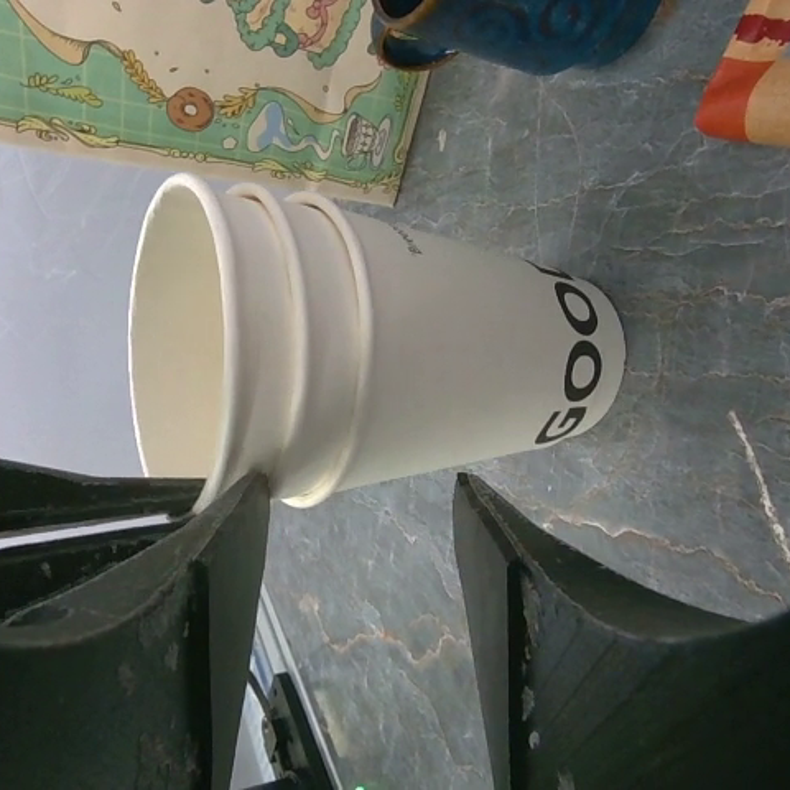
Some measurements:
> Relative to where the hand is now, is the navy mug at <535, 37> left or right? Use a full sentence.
To center on the navy mug at <535, 37>, the arm must translate right.
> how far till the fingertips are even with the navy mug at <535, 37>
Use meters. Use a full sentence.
In the gripper's forward direction, the gap from the tips to the navy mug at <535, 37> measures 0.132 m.
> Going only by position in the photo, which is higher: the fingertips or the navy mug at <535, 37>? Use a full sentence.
In the photo, the navy mug at <535, 37> appears higher than the fingertips.
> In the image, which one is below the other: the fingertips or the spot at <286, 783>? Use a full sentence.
The spot at <286, 783> appears below the fingertips in the image.
